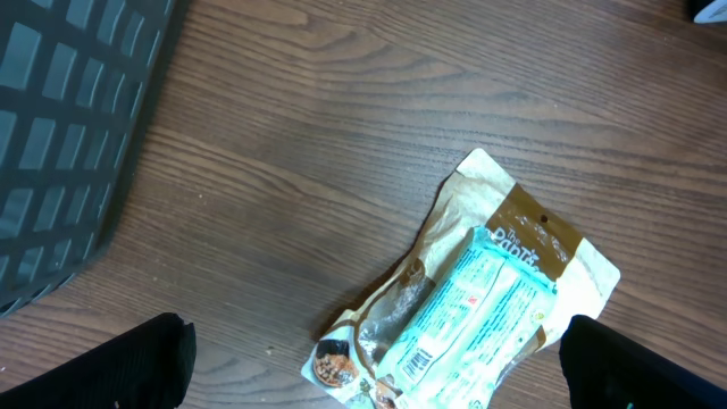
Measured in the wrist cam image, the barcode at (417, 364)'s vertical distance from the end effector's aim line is 139 mm down.
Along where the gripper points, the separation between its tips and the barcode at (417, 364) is 110 mm.
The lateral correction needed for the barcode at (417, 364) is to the right.
